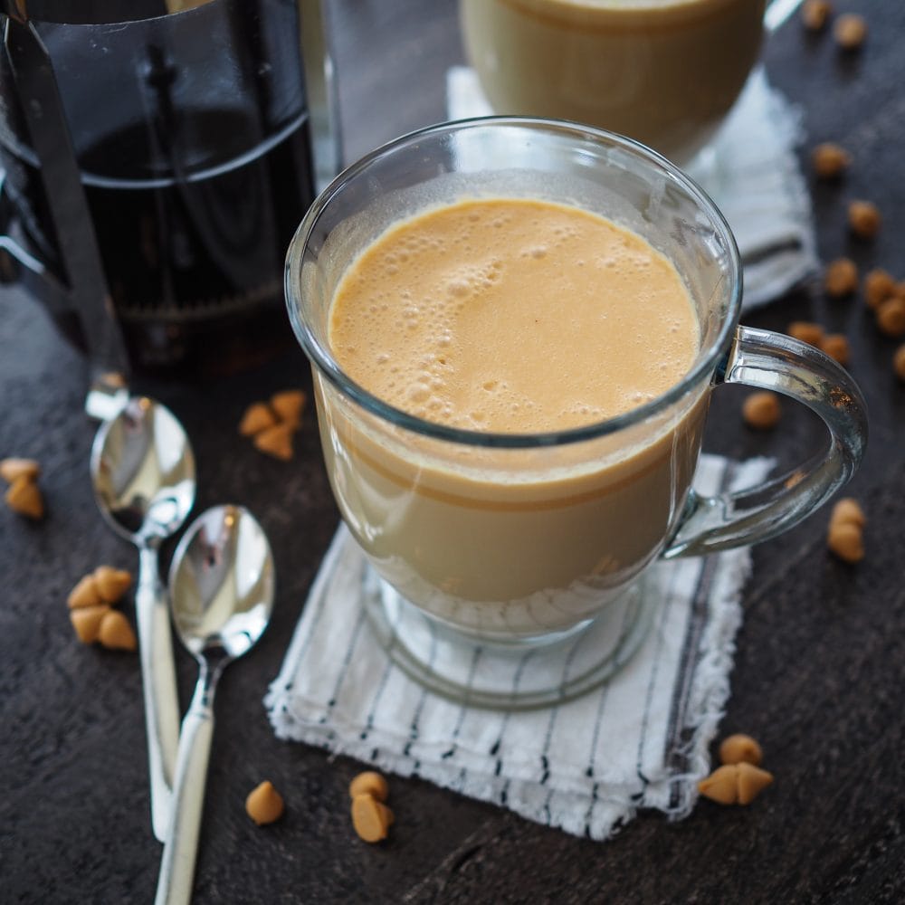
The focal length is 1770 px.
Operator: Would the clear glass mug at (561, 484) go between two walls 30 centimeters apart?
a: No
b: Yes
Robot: b
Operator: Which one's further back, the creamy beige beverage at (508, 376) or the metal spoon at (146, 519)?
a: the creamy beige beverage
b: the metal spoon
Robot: b
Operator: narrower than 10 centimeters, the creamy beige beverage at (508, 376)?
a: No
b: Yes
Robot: b
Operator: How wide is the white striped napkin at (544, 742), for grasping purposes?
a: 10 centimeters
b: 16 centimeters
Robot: a
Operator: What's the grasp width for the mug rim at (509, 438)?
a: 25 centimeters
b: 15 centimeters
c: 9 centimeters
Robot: c
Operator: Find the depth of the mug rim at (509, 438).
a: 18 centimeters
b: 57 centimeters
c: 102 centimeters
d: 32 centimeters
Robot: d
